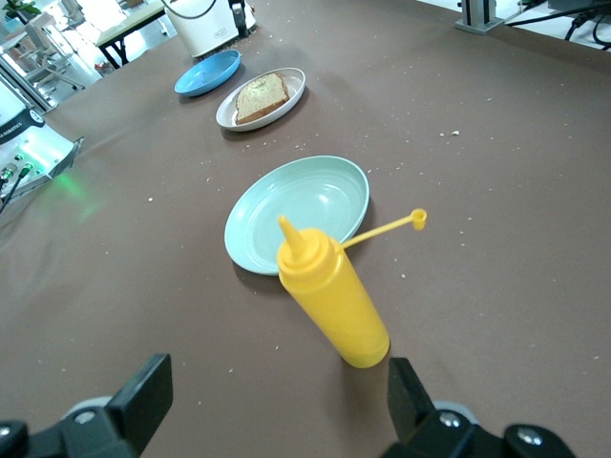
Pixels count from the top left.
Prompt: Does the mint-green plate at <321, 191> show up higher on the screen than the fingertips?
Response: Yes.

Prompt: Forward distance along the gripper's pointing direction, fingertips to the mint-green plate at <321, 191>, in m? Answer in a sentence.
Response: Moving straight along its axis, the tool tip reaches the level of the mint-green plate at <321, 191> after 0.348 m.

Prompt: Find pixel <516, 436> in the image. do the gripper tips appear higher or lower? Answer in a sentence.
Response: The gripper tips are higher in the image.

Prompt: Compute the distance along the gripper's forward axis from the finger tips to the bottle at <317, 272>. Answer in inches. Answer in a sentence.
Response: Moving straight along its axis, the tool tip reaches the level of the bottle at <317, 272> after 2.8 in.

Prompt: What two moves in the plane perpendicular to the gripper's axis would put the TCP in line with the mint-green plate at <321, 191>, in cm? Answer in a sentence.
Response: To center the mint-green plate at <321, 191> on the tool axis, the gripper moves 3.2 cm right and 7.3 cm up.

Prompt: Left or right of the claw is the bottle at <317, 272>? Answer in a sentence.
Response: Relative to the end effector, the bottle at <317, 272> falls on the right.

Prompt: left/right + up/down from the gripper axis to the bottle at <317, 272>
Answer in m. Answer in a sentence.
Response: In the gripper frame, pointing the fingers straight at the bottle at <317, 272> calls for a shift of 0.017 m right and 0.026 m up.

